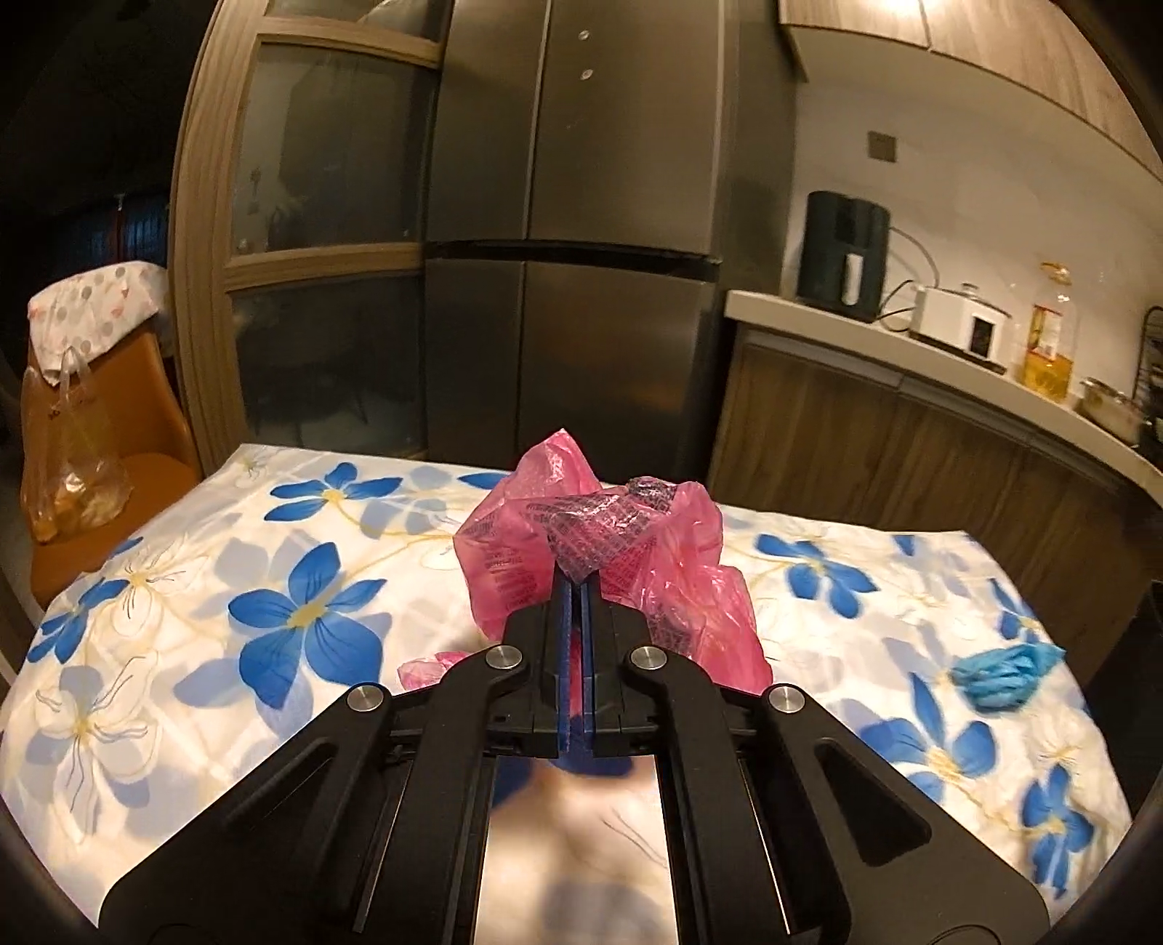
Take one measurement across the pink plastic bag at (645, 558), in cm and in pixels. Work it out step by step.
Actual size ≈ 8.7 cm
Edge pixels: (465, 522), (743, 578)
Apparent size = √((743 - 465)² + (578 - 522)²) = 284 px
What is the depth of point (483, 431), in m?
1.000
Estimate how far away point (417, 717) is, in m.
0.069
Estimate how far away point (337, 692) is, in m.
0.150
